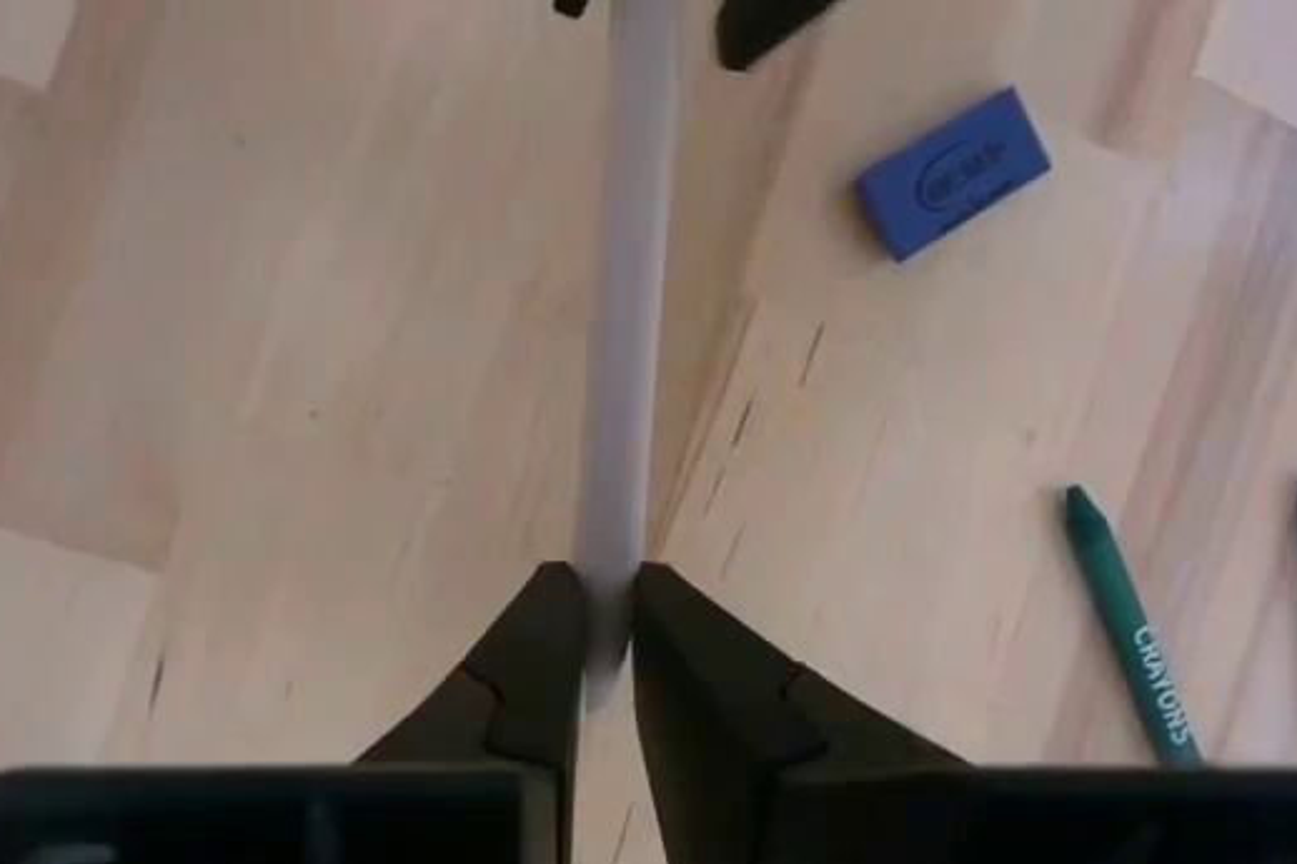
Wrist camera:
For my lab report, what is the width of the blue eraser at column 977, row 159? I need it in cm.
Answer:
2.1 cm
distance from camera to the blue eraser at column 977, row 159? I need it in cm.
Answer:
17.9 cm
